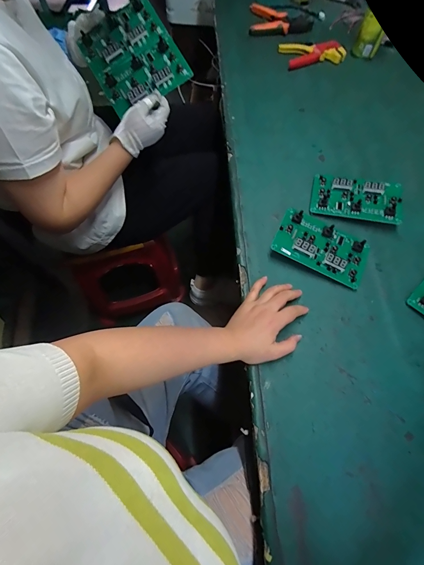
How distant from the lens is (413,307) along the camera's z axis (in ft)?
1.648

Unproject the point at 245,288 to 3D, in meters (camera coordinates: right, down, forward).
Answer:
(0.058, 0.010, 0.513)

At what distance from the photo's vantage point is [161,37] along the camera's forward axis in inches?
22.23

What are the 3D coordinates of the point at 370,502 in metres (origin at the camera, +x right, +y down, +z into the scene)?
(0.209, 0.291, 0.390)

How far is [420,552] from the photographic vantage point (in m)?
0.363

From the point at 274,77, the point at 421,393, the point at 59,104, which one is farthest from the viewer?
the point at 274,77

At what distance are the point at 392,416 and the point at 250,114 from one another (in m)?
0.667

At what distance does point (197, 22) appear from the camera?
4.394 ft

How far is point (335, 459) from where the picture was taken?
1.348 ft

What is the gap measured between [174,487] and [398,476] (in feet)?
1.084

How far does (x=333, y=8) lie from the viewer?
0.883 metres

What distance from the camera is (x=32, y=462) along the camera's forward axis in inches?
7.67

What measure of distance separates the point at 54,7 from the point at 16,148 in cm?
129.6

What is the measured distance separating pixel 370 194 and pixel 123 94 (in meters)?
0.526

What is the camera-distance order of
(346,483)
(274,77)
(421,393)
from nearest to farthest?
(346,483), (421,393), (274,77)

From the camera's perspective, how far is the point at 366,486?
0.396 metres

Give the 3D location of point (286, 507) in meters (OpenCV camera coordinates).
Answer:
(0.098, 0.294, 0.385)

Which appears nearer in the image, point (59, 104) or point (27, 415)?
point (27, 415)

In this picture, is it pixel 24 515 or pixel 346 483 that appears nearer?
pixel 24 515

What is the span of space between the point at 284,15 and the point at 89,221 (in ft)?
2.659

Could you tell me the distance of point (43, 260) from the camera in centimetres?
128.5

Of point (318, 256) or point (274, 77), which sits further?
point (274, 77)

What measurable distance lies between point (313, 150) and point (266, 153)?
0.348 ft
